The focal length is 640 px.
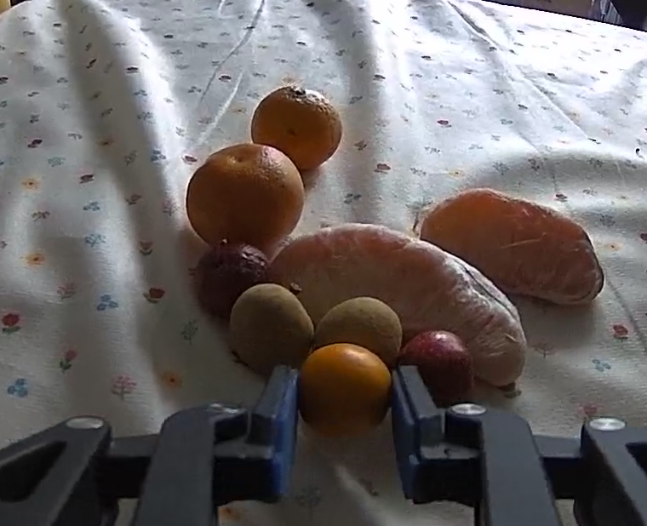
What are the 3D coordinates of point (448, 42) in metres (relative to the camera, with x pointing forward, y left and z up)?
(0.424, -0.088, 0.156)

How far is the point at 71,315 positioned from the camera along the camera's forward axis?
0.201 metres

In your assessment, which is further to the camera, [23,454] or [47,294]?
[47,294]

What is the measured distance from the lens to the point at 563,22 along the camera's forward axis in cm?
50.1

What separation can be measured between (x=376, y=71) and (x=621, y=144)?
0.489 ft

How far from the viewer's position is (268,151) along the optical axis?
0.745ft

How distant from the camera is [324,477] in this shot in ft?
0.542

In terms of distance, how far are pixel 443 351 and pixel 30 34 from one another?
1.112 ft

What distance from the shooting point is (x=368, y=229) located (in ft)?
0.722

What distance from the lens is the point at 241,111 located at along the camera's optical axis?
1.047 ft

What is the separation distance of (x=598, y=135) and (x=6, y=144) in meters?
0.322

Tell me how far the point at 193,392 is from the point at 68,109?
0.648 feet

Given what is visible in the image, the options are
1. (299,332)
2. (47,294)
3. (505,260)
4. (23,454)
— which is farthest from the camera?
(505,260)

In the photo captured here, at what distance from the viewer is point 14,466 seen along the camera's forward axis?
0.265 ft

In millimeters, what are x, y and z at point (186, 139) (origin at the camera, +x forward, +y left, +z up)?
(293, 65, 58)

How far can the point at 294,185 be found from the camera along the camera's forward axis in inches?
8.92

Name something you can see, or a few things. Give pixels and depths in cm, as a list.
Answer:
- small orange fruit (345,389): 14.1 cm
